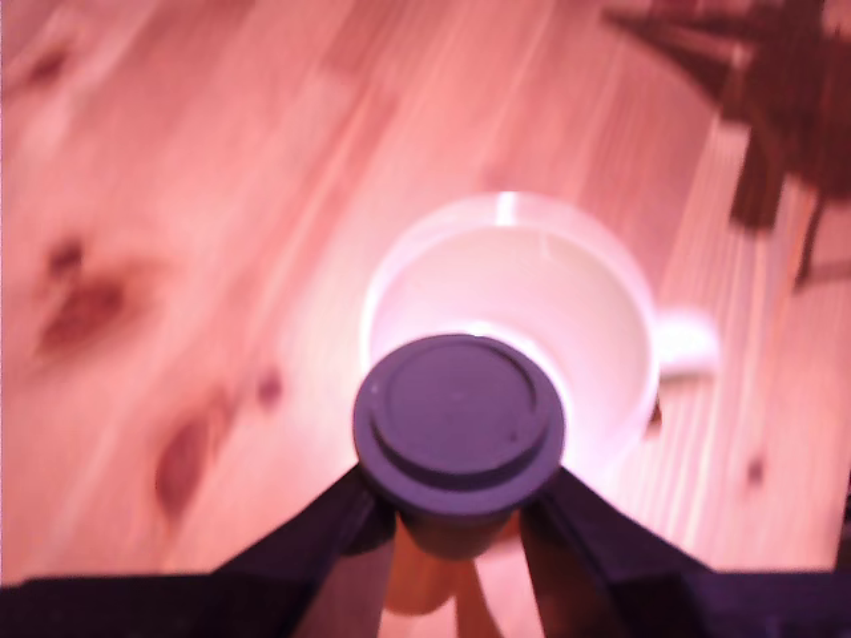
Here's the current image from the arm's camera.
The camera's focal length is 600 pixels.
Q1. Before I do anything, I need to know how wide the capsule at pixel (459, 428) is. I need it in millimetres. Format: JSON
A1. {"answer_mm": 30}

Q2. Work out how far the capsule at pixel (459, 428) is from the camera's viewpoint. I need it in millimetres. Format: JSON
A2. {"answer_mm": 86}

